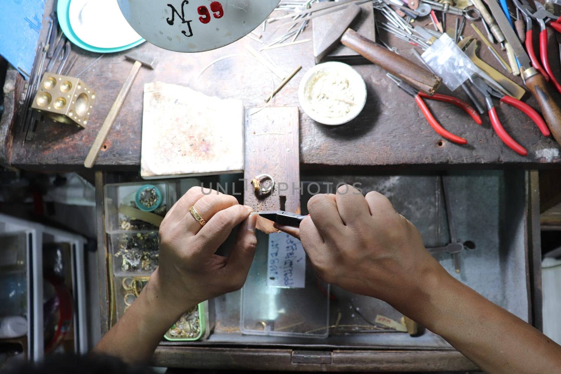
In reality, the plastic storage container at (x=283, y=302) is 13 centimetres wide.
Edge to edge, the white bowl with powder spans 9 centimetres.
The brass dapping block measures 6 centimetres across.
